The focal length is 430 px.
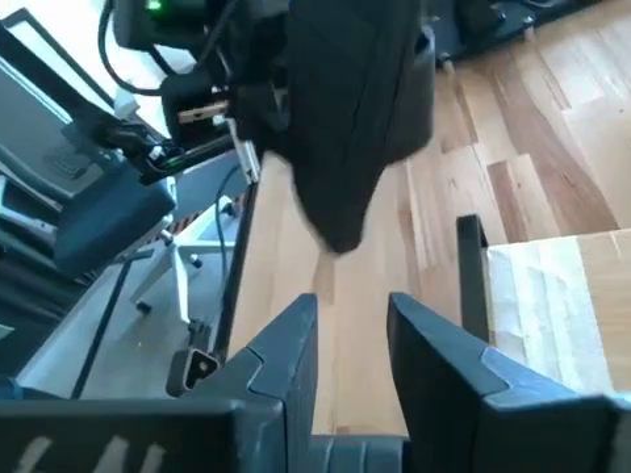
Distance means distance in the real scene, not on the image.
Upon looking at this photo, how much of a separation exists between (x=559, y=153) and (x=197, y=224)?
177.3cm

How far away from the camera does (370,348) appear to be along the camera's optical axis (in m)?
0.404

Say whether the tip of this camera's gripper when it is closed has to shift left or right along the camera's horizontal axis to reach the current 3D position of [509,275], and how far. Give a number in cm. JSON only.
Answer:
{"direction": "right", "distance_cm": 9.1}

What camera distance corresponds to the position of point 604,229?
365 millimetres

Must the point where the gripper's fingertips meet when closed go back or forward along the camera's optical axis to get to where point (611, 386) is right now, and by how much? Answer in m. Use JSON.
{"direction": "forward", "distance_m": 0.067}

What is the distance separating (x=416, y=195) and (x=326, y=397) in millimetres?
244

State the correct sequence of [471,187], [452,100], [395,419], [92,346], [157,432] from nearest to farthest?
[157,432], [395,419], [471,187], [452,100], [92,346]

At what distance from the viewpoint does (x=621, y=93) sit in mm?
442

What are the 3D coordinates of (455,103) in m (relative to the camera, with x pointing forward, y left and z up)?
(0.556, -0.183, 0.175)

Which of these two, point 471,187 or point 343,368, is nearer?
point 343,368

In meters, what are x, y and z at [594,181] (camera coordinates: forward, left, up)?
(0.396, -0.262, 0.051)

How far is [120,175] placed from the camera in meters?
1.674

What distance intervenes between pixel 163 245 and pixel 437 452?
214.0cm

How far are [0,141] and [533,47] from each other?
176.5 centimetres

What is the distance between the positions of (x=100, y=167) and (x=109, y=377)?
881mm

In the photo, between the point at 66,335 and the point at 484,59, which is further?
the point at 66,335

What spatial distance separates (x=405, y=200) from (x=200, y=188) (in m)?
1.842

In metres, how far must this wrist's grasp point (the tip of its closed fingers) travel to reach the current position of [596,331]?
0.143

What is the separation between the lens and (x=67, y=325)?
217.3cm

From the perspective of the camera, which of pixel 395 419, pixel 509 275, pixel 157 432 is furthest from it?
pixel 395 419

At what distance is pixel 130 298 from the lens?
2033 mm

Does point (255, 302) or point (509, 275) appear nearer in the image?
point (509, 275)

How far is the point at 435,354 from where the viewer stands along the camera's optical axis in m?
0.073

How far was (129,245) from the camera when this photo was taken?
60.36 inches

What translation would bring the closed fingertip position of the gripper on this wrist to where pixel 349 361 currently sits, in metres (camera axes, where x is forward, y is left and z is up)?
(0.297, -0.021, -0.101)

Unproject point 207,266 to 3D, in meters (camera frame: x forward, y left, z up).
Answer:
(1.899, 0.482, -0.131)

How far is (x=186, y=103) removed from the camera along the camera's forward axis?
28.8 cm
